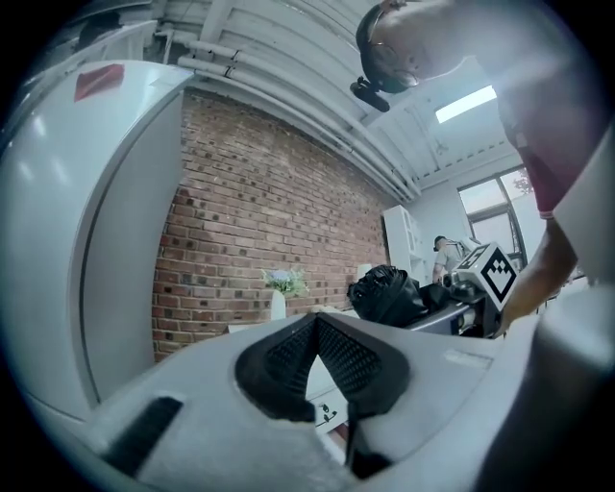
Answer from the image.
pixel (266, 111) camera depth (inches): 44.2
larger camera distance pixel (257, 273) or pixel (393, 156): pixel (393, 156)
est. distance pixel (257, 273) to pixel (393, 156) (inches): 103.5
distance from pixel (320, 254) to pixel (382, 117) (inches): 68.8
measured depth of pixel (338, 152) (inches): 65.8
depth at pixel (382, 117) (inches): 49.6
